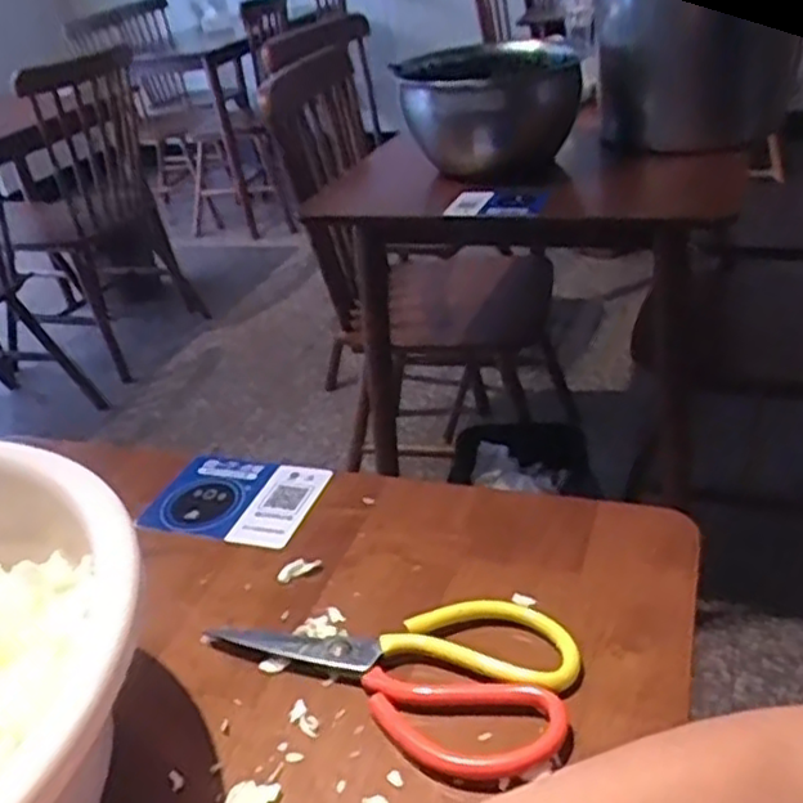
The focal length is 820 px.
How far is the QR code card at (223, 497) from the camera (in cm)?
62.1
